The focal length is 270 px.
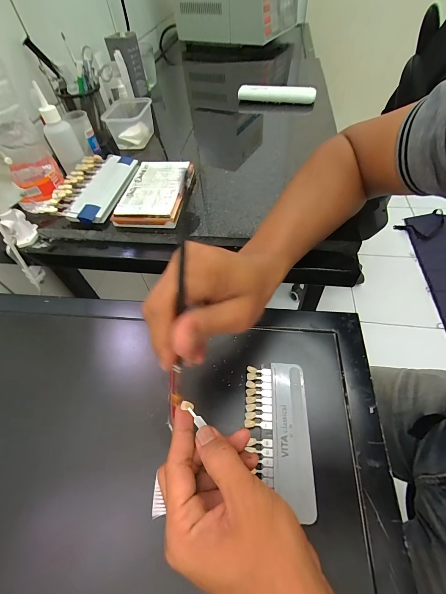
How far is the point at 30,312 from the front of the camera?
397 millimetres

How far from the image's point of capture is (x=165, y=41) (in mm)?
1153

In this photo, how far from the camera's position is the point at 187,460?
0.692 ft

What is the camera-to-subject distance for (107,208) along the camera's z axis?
0.404m

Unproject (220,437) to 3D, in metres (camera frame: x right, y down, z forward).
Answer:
(-0.002, 0.114, 0.215)

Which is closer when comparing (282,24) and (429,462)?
(429,462)

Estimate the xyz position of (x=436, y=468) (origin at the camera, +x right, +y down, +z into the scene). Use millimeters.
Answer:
(298, 239, 370)

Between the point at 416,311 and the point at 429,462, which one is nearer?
the point at 429,462

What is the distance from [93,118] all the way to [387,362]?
1.318 m

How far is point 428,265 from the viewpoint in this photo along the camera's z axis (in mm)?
1313

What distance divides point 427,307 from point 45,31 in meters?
1.535

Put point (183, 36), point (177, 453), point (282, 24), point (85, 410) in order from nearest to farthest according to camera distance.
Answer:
1. point (177, 453)
2. point (85, 410)
3. point (282, 24)
4. point (183, 36)

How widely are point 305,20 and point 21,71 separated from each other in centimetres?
139.0

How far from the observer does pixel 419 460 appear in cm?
39.7

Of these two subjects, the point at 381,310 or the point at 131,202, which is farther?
the point at 381,310

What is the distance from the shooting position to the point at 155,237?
0.383 meters

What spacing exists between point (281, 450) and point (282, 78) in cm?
167.6

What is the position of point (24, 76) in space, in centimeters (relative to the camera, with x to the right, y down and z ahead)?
(-41.8, -46.5, 56.0)

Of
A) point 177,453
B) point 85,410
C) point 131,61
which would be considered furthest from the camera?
point 131,61

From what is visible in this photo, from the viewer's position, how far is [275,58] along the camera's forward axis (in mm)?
1080

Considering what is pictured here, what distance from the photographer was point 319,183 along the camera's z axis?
0.314 meters

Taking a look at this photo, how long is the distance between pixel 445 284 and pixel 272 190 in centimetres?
126.9
